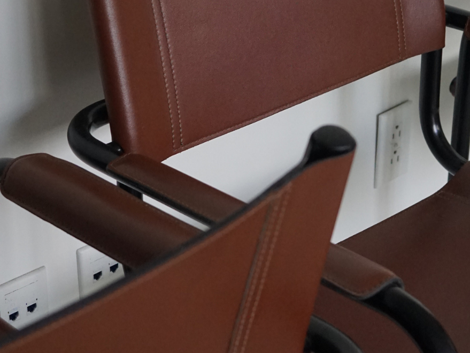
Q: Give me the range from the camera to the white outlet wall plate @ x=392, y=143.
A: 1644 millimeters or so.
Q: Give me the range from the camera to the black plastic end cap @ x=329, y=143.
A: 798 millimeters or so.
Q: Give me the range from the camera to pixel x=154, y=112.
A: 1124 millimeters or so.
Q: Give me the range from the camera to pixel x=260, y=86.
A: 1201 millimeters or so.
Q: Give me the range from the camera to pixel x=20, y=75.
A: 1198 millimeters or so.
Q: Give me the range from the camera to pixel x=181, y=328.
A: 800 millimeters or so.
